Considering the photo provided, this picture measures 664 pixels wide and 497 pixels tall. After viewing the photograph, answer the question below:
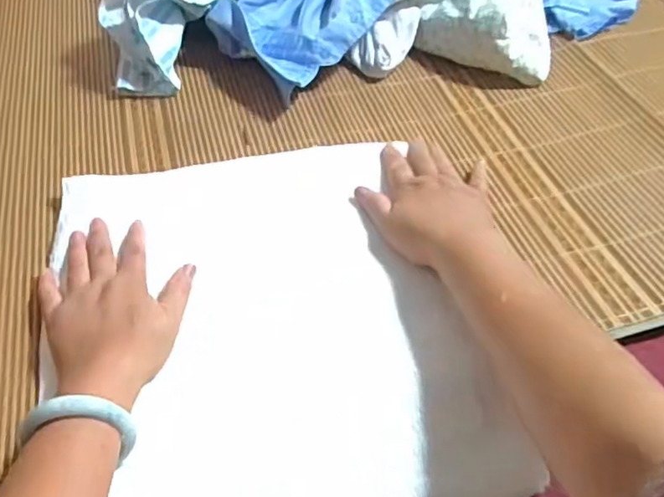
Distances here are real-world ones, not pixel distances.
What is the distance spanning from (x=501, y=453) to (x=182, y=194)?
1.189ft

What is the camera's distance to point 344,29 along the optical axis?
0.71 metres

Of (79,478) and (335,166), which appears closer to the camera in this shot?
(79,478)

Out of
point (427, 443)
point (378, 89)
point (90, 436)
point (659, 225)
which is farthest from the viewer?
point (378, 89)

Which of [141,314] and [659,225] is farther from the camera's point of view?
[659,225]

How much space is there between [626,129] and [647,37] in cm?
20.5

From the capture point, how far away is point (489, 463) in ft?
1.50

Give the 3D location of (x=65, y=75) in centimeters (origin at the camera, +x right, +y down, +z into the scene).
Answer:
(-32.6, -21.2, 73.6)

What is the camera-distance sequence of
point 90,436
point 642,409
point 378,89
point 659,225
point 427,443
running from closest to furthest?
point 642,409, point 90,436, point 427,443, point 659,225, point 378,89

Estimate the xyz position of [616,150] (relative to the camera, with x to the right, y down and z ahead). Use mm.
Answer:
(281, -100, 668)

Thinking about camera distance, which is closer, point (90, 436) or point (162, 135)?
point (90, 436)

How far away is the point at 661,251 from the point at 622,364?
25.1 centimetres

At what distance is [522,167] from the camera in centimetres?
65.7

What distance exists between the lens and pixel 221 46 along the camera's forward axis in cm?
75.4

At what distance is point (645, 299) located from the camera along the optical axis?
546mm

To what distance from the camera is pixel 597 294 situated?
55.3cm

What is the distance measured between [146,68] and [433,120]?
1.083 feet

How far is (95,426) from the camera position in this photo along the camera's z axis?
1.306 feet

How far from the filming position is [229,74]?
0.75 meters

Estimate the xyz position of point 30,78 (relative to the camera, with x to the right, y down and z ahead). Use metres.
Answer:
(-0.369, -0.209, 0.734)

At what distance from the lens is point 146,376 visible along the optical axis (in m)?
0.47

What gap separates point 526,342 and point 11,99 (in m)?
0.62

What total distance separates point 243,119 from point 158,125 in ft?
0.31
